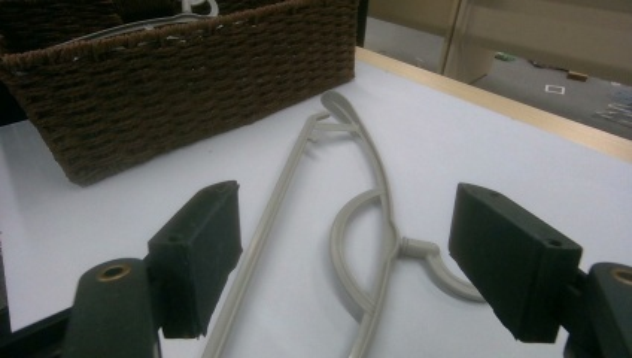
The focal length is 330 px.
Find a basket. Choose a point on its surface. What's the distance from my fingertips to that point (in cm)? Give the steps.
Where the fingertips would meet: at (341, 198), depth ≈ 11.2 cm
Basket: at (125, 96), depth ≈ 29.3 cm
Ahead = object depth - fingertip depth = 29.3 - 11.2 = 18.1 cm
Right of the fingertips ≈ -18.1 cm
Down from the fingertips ≈ -8.2 cm
Distance = √(ahead² + right² + down²) = √(18.1² + (-18.1)² + (-8.2)²) = 26.9 cm
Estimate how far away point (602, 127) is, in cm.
159.3
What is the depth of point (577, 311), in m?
0.064
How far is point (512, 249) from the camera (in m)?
0.075
